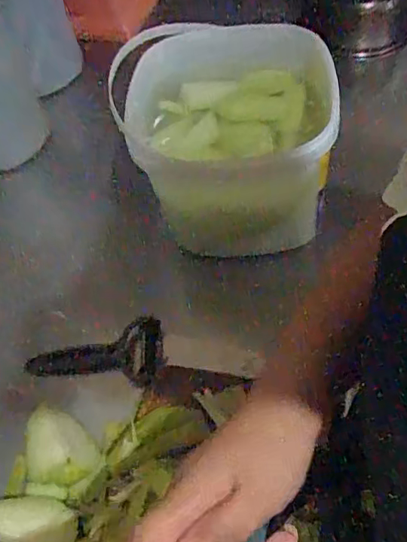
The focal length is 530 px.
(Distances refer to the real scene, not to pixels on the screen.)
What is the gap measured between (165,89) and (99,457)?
40.8 cm

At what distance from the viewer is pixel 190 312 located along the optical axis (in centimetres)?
70.9

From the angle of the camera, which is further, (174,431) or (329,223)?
(329,223)

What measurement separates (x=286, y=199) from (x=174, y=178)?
0.124m

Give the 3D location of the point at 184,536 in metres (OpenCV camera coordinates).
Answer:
(-0.009, 0.125, 0.245)

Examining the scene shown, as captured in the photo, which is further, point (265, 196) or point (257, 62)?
point (257, 62)

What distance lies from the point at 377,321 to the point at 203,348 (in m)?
0.476

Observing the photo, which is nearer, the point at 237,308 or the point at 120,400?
the point at 120,400

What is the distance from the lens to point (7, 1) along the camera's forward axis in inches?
31.26

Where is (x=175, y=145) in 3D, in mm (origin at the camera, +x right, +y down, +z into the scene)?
(-29, -135, 579)

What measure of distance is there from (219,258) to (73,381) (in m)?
0.215

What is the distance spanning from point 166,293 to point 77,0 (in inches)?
22.81

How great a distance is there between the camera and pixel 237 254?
2.052 feet

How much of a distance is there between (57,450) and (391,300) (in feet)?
1.128

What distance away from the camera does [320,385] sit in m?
0.317

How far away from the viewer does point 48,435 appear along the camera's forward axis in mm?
500

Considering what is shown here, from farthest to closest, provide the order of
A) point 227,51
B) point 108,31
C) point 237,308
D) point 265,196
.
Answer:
1. point 108,31
2. point 237,308
3. point 227,51
4. point 265,196

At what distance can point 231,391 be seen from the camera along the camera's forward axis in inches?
19.97

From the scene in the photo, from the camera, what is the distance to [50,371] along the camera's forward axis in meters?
0.582

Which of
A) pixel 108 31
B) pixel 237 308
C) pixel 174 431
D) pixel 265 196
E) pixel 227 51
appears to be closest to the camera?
pixel 174 431

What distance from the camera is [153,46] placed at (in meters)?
0.606

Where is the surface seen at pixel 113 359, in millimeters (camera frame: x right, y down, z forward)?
(-99, 99, 595)

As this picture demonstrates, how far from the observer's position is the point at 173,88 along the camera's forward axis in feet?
2.063
